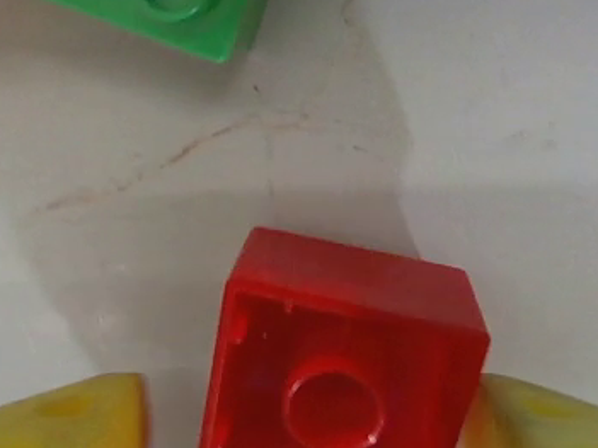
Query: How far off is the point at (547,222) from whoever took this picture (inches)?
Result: ~3.8 in
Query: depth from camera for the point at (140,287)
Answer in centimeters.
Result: ~10.7 cm
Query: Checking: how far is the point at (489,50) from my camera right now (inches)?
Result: ~3.5 in
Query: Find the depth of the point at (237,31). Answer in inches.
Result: ~2.9 in
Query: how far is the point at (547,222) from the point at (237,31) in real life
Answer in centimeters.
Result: ~5.4 cm
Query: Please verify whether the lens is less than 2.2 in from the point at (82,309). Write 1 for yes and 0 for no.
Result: 0
